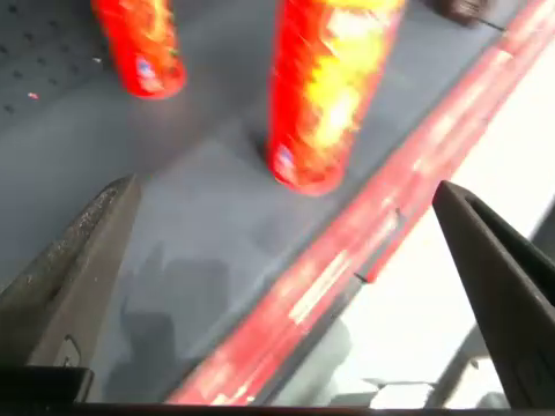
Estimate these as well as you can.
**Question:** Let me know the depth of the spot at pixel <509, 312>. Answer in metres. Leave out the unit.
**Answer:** 0.091

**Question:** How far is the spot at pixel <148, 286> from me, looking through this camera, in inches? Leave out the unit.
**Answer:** 10.7

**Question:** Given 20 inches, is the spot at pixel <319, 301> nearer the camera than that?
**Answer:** Yes

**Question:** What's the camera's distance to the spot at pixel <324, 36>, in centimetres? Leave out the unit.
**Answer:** 21.3

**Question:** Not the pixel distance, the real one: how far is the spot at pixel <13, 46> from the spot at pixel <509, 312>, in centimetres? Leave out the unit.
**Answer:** 39.8

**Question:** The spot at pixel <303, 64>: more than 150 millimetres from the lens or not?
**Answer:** Yes

